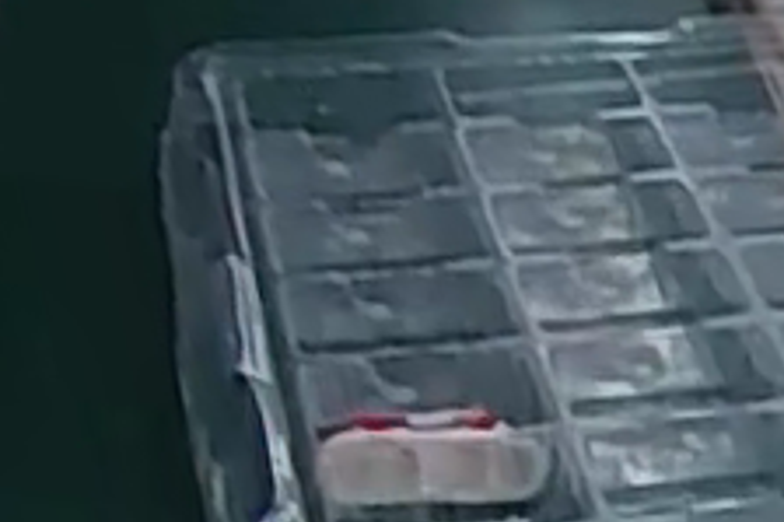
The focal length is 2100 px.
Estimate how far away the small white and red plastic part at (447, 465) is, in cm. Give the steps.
Opposite edges: (317, 473), (550, 459)
Actual size ≈ 6.6 cm
Apparent size = √((550 - 317)² + (473 - 459)²) = 233 px
Depth = focal length · actual size / apparent size = 2100 · 6.6 / 233 = 59.5 cm
